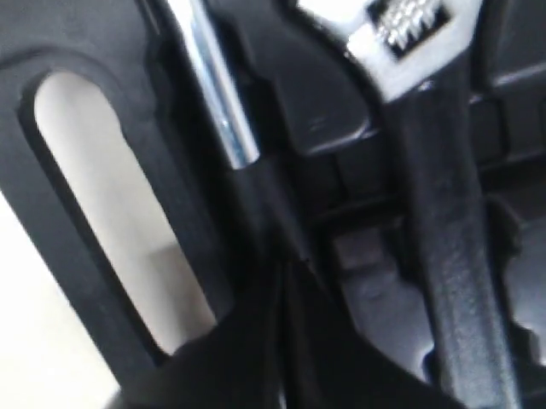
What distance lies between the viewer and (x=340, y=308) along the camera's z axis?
4.55 inches

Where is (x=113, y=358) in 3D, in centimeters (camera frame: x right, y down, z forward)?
(-4.6, 4.9, 12.1)

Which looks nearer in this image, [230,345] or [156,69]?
[230,345]

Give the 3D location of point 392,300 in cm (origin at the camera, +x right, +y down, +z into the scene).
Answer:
(3.2, 3.1, 11.4)

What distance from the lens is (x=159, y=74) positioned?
0.10 meters

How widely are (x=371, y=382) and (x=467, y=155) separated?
0.07 metres

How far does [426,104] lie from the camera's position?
0.326 ft

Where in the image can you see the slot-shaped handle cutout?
[112, 214]

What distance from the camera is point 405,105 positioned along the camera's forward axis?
99 millimetres

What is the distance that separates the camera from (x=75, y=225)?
0.355ft

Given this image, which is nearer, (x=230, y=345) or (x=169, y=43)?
(x=230, y=345)

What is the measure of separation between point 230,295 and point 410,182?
5.5cm

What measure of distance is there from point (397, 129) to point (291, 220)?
35 mm

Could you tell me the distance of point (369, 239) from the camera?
0.11m

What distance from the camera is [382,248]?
0.361ft

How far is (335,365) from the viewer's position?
6.7 centimetres

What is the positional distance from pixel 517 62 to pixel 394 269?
5.7 cm
